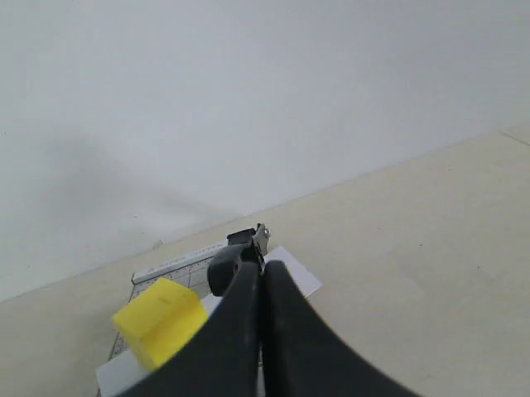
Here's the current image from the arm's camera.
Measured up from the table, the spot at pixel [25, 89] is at 305 mm.
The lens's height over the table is 299 mm.
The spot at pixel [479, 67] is 111 mm above the table.
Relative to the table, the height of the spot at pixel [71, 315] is 0 mm.
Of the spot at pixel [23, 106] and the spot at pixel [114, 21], the spot at pixel [114, 21] is higher.
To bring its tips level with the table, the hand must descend 227 mm.
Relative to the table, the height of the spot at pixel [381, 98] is 117 mm.
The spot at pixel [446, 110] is 63 mm above the table.
